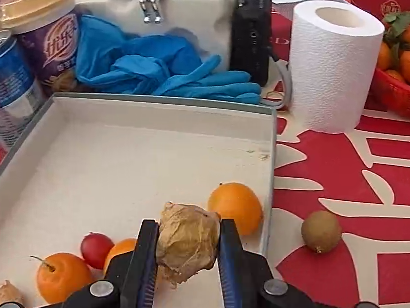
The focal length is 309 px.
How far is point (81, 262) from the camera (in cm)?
17.0
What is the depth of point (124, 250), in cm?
16.3
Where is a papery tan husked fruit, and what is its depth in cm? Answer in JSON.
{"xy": [187, 245], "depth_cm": 10.6}
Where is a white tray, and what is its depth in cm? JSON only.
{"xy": [144, 141], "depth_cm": 26.6}
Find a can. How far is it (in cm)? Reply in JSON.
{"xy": [1, 90], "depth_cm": 22.3}
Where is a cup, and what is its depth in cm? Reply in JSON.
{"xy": [44, 30], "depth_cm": 24.1}
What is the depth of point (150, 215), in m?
0.215
